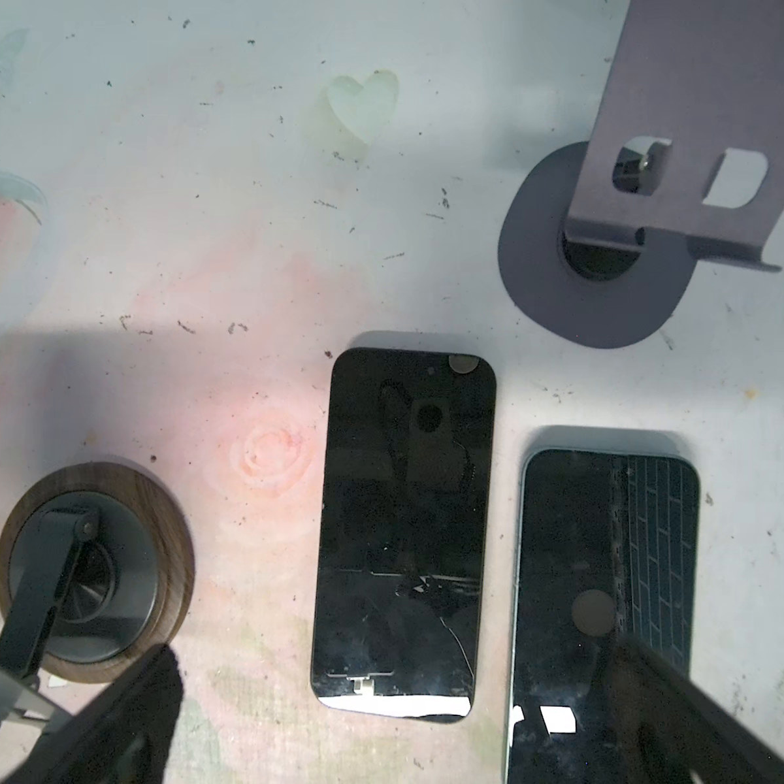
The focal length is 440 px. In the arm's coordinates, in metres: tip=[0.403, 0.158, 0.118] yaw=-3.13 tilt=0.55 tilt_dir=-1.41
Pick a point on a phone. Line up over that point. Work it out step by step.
Phone: pixel (409, 434)
Going straight down, the gripper lands at: (404, 549)
Offset right in the picture ≈ 0.003 m
Offset up in the picture ≈ 0.047 m
Picture right, in the arm's axes = (cos(yaw), sin(yaw)) = (cos(-3.13), sin(-3.13)) = (-1.000, -0.012)
Picture up, in the arm's axes = (-sin(yaw), cos(yaw)) = (0.012, -1.000)
Move = offset right · picture right + offset up · picture up = 0.003 · (-1.000, -0.012) + 0.047 · (0.012, -1.000) = (-0.002, -0.047) m
Goal = tip + move = (0.403, 0.158) + (-0.002, -0.047) = (0.401, 0.111) m
Length of the move = √((-0.002)² + (-0.047)²) = 0.047 m
Lined up already (within 0.02 m)? 0.047 ≥ 0.02, so no
